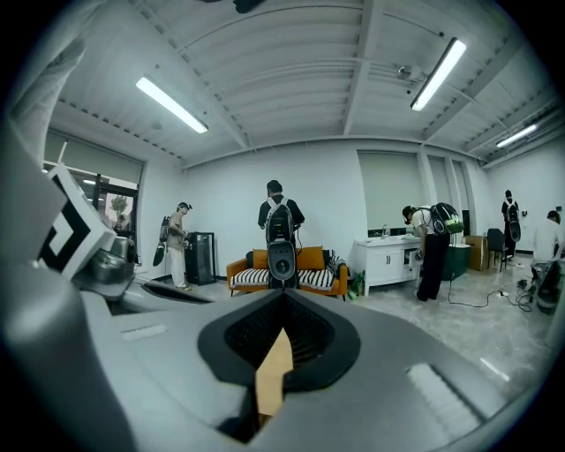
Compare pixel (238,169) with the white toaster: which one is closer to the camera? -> white toaster not found
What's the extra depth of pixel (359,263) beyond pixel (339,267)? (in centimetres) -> 29
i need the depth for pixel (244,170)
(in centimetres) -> 248
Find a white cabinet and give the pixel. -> (388,259)
